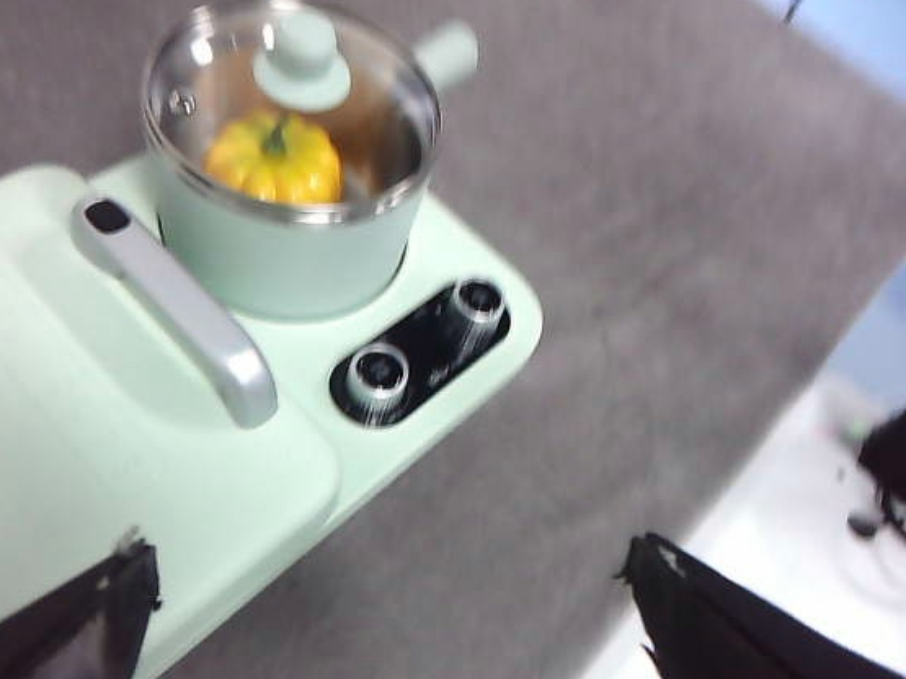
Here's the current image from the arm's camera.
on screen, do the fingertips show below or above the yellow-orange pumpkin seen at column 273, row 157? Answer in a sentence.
The fingertips appear below the yellow-orange pumpkin seen at column 273, row 157 in the picture.
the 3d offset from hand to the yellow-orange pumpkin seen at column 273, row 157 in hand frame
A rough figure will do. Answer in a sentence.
It needs 0.07 m to the left, 0.04 m up and 0.33 m forward.
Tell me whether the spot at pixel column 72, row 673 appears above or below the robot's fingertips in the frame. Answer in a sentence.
In the frame, the spot at pixel column 72, row 673 is below the robot's fingertips.
